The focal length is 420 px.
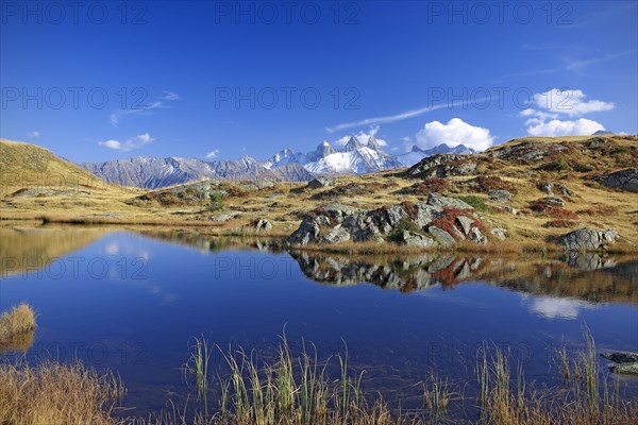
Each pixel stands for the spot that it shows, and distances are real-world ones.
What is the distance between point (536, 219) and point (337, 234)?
35.8 meters

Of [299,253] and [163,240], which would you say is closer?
[299,253]

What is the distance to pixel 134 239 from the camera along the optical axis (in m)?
60.4

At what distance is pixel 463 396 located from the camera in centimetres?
1452

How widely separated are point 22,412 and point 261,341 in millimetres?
10336

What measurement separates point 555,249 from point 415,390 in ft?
148

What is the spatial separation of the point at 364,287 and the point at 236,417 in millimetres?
21337

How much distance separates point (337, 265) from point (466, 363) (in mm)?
24836

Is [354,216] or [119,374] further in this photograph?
[354,216]

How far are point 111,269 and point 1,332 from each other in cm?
1934

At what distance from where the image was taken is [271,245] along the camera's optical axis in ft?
183

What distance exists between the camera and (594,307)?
27.5 metres

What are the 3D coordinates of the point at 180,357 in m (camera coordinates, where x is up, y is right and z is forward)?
(-6.25, -5.97, 17.89)

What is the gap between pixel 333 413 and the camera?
13.2 metres

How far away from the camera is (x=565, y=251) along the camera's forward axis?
51562mm

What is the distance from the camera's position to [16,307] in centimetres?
2217

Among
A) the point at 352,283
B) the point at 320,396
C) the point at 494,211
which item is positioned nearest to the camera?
the point at 320,396

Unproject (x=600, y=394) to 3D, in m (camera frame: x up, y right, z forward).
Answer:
(-6.55, 10.10, 14.94)

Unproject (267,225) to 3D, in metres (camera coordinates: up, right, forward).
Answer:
(-2.18, -8.47, 68.25)

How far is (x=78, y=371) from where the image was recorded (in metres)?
14.3

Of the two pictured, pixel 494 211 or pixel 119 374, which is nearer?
pixel 119 374

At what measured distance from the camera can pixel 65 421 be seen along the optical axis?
1110cm

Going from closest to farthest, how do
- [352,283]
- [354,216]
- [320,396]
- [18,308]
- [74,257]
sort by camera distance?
1. [320,396]
2. [18,308]
3. [352,283]
4. [74,257]
5. [354,216]
